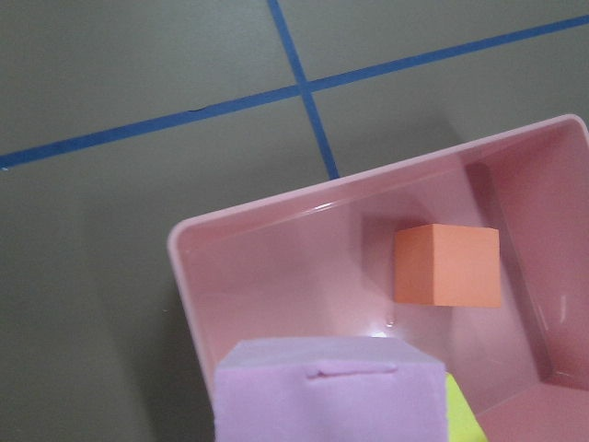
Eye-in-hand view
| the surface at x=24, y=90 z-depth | 31.8 cm. |
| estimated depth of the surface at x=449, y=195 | 40.0 cm. |
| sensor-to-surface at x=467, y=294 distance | 32.3 cm. |
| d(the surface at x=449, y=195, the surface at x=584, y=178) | 10.7 cm. |
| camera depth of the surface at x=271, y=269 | 34.8 cm. |
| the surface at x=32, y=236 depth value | 30.9 cm. |
